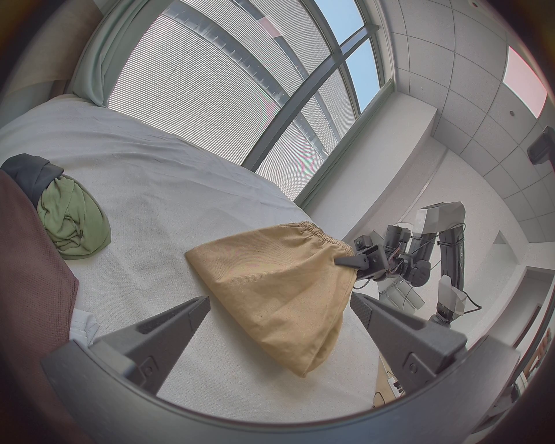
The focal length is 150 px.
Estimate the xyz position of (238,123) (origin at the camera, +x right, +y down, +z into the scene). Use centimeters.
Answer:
(-33.7, -85.8, 113.5)

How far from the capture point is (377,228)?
2261mm

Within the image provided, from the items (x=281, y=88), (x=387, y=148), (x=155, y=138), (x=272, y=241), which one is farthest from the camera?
(x=387, y=148)

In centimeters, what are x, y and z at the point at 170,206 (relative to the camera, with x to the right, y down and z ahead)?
(-23.8, -3.5, 29.0)

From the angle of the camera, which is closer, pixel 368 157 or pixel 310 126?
pixel 310 126

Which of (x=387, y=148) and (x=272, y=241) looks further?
(x=387, y=148)

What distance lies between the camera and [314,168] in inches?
79.56

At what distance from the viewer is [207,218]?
351mm

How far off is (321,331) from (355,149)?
2.38m

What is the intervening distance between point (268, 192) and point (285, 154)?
2.565 ft

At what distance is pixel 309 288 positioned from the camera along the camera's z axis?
0.20m

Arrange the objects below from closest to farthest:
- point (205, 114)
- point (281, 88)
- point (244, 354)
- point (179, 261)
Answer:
point (244, 354) → point (179, 261) → point (205, 114) → point (281, 88)

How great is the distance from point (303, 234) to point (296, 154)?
160.5 centimetres

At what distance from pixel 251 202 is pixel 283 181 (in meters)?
1.28

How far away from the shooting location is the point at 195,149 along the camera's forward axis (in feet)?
2.67

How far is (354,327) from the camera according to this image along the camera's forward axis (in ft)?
1.16

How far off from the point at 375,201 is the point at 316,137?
113.1cm

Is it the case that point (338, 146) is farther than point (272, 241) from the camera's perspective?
Yes

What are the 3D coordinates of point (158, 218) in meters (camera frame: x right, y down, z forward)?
(-0.228, -0.007, 0.242)

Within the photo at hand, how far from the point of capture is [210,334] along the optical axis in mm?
158

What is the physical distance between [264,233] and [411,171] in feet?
10.03

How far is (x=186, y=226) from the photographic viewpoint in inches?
11.11

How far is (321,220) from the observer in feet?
6.98
